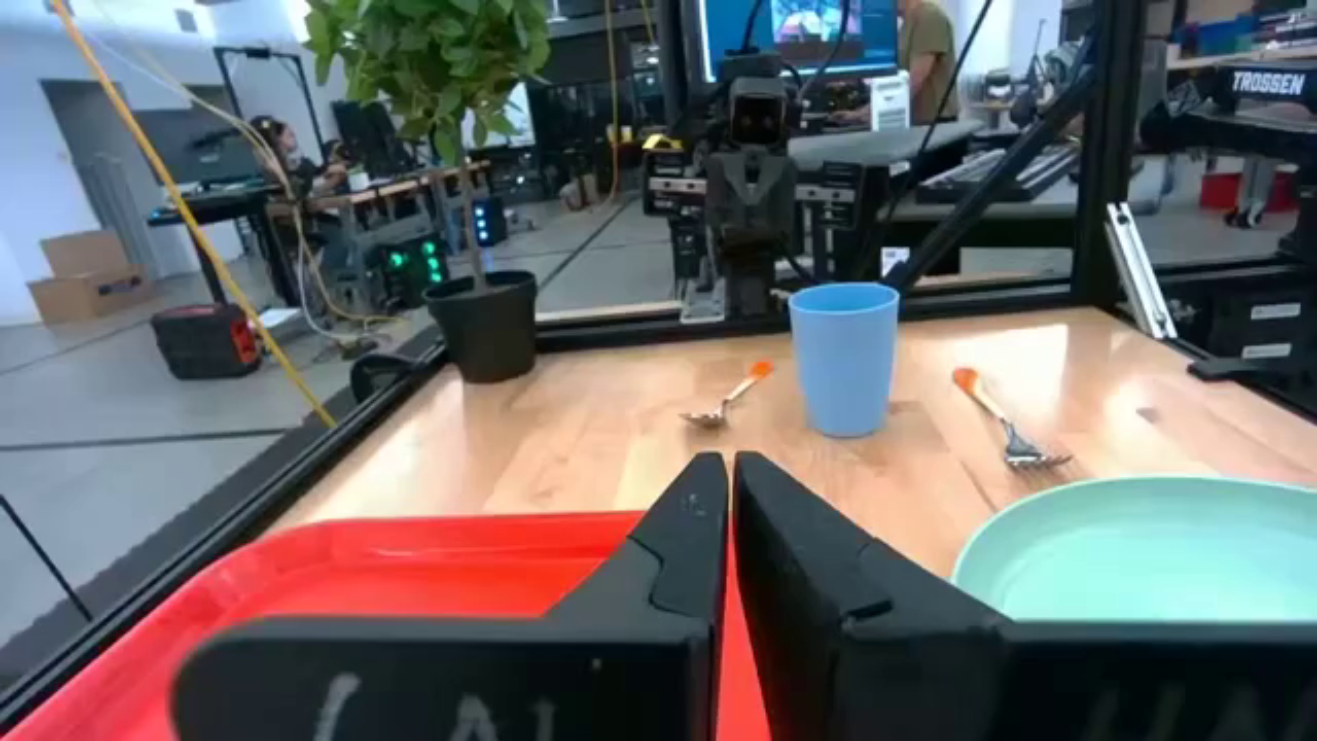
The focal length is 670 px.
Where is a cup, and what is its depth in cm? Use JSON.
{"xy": [838, 390], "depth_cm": 48.7}
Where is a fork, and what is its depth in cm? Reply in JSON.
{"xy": [1025, 455], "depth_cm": 44.0}
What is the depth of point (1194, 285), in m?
0.688
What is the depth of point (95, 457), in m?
2.884
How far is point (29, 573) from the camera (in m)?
2.085
